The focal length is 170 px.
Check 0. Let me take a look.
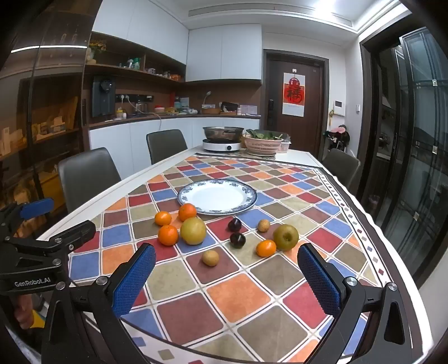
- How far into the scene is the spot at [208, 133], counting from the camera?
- about 103.1 centimetres
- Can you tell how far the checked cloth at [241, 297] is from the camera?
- about 20.9 centimetres
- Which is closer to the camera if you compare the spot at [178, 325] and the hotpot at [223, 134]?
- the spot at [178, 325]
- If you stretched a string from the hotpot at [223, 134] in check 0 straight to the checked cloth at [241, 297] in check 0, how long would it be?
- about 90.0 centimetres
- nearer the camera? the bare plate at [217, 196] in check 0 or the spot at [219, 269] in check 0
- the spot at [219, 269] in check 0
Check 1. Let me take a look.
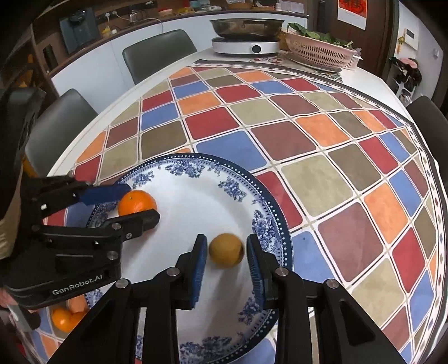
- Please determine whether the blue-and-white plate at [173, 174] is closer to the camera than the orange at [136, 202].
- no
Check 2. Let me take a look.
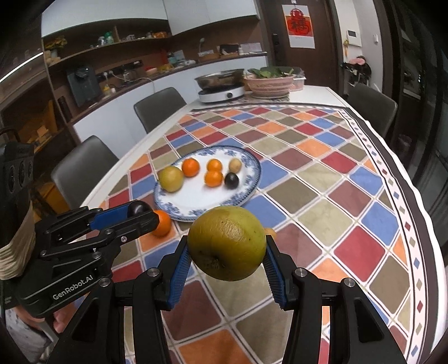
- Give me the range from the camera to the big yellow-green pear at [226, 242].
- about 8.5 centimetres
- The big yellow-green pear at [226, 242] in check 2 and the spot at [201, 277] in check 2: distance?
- about 14.9 centimetres
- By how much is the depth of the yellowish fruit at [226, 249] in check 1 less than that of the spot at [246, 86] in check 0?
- 194.2 centimetres
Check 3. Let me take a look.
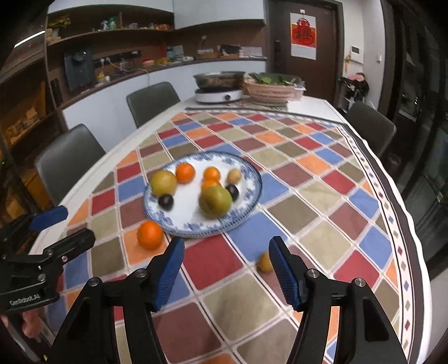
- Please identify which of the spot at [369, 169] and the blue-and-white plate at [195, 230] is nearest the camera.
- the blue-and-white plate at [195, 230]
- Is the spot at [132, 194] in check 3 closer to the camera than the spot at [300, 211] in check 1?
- no
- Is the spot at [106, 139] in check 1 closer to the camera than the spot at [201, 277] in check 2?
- no
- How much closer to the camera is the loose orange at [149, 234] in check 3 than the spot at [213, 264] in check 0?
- 4.3 centimetres
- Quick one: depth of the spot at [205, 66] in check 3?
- about 156.9 centimetres
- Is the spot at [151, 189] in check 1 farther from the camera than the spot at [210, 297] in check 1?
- yes
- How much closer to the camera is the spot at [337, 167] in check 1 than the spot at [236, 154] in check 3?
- 21.7 centimetres
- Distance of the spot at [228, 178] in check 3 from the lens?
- about 31.1 centimetres
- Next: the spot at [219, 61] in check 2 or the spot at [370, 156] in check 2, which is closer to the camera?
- the spot at [370, 156] in check 2
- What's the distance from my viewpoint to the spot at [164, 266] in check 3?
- about 8.3 centimetres
